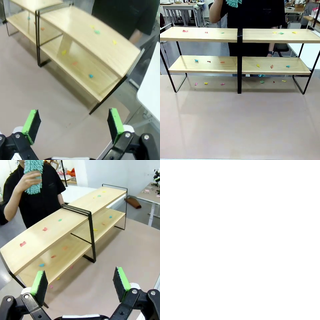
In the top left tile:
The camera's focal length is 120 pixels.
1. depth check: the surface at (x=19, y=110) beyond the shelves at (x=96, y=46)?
yes
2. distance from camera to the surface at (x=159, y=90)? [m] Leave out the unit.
0.867
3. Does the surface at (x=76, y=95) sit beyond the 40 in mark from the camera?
no
